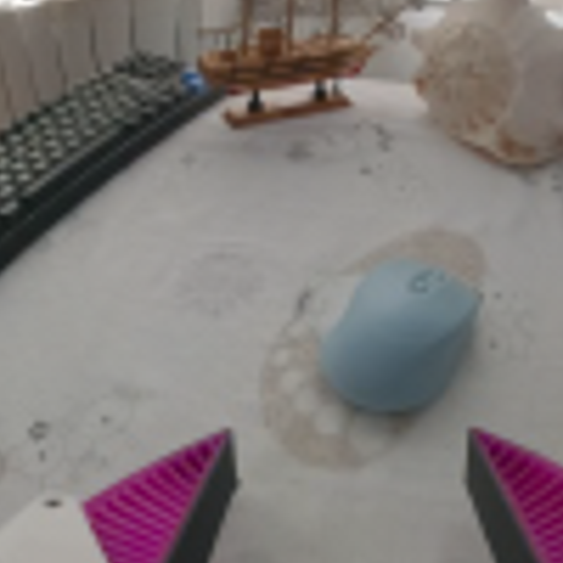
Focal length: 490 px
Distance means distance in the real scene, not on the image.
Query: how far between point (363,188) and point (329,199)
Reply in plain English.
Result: Point (363,188) and point (329,199) are 32 mm apart.
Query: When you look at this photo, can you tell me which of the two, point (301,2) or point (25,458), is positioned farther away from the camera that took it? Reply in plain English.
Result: In this photo, of point (301,2) and point (25,458), the more distant one is point (301,2).
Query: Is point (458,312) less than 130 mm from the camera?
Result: No.
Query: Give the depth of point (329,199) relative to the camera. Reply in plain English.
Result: The scene depth at point (329,199) is 358 mm.
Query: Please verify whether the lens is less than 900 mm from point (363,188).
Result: Yes.
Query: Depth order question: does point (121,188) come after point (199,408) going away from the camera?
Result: Yes.
